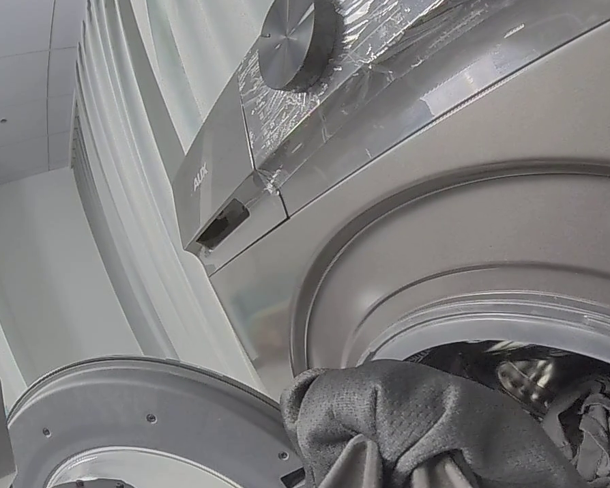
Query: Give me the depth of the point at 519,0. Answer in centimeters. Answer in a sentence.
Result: In camera coordinates, the point at 519,0 has a depth of 9.9 cm.
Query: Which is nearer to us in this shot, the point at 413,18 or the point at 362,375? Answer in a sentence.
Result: The point at 413,18 and the point at 362,375 differ in depth, and the closer of them is the point at 362,375.
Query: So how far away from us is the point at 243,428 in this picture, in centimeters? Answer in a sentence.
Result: The distance from the camera to the point at 243,428 comes out to 31.3 cm.
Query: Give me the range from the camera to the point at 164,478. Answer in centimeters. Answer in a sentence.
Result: From the lens, the point at 164,478 is about 31.1 cm away.
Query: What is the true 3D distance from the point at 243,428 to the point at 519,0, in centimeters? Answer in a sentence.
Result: Going straight from the point at 243,428 to the point at 519,0 covers 36.6 cm.
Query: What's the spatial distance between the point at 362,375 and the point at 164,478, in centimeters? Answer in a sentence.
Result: The estimated distance from the point at 164,478 to the point at 362,375 is 33.9 cm.
